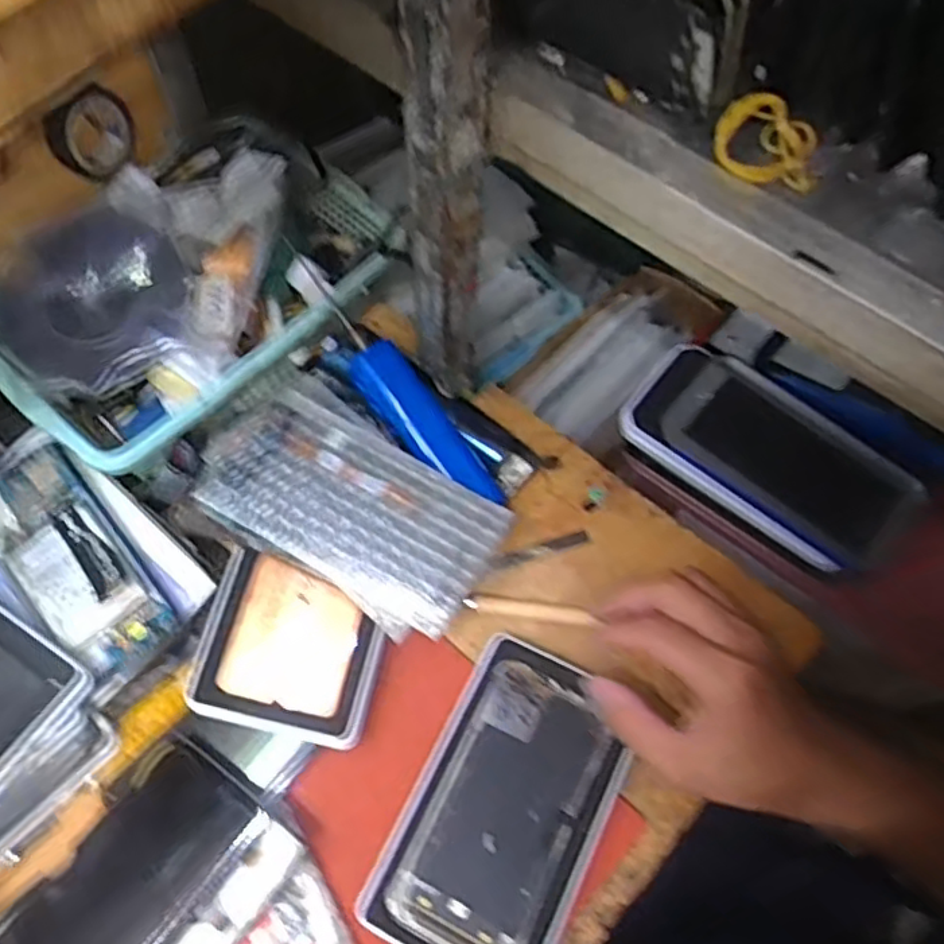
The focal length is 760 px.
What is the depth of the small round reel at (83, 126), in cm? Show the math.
Edge pixels: (64, 100), (117, 171)
Physical size: about 6.1 cm
Size in pixels = sqrt((117 - 64)^2 + (171 - 100)^2) = 89 px
Distance from the camera = focal length * physical size / size in pixels = 760 * 6.1 / 89 = 52.1 cm
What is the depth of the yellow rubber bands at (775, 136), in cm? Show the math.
Edge pixels: (712, 142), (818, 142)
Physical size: about 4.5 cm
Size in pixels = 818 - 712 = 106 px
Distance from the camera = focal length * physical size / size in pixels = 760 * 4.5 / 106 = 32.3 cm
